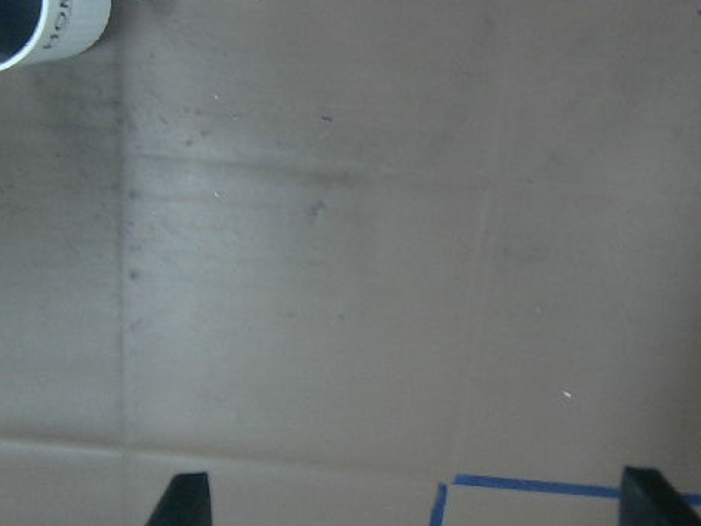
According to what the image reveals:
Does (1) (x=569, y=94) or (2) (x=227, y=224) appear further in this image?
(2) (x=227, y=224)

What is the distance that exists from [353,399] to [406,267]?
0.362ft

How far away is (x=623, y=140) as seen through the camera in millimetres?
440

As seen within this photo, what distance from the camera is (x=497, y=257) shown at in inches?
18.48

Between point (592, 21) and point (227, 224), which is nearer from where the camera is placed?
point (592, 21)

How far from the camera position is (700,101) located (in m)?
0.430

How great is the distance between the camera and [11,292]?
48.6cm

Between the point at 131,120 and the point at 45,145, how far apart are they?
6.0 cm

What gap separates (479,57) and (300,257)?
0.176m

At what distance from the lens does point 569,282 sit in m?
0.474

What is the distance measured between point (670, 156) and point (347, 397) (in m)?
0.278

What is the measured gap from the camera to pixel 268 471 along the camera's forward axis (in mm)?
534

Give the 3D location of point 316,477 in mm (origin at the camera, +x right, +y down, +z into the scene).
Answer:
(-26, 165, 535)

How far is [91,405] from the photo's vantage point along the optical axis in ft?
1.694

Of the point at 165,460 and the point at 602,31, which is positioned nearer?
the point at 602,31

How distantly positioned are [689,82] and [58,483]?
0.537 metres

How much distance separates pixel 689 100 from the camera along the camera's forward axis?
0.430 metres

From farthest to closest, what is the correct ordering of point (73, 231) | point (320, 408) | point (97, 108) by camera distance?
point (320, 408) > point (73, 231) > point (97, 108)

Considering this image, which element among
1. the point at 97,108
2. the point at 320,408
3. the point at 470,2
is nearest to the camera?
the point at 470,2

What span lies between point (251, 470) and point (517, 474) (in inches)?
8.05

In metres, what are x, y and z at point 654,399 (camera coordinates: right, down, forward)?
(0.223, 0.100, 0.505)

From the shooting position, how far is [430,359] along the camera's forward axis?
1.633 ft

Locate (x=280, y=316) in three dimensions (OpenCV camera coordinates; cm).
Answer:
(-4.9, 3.8, 48.8)
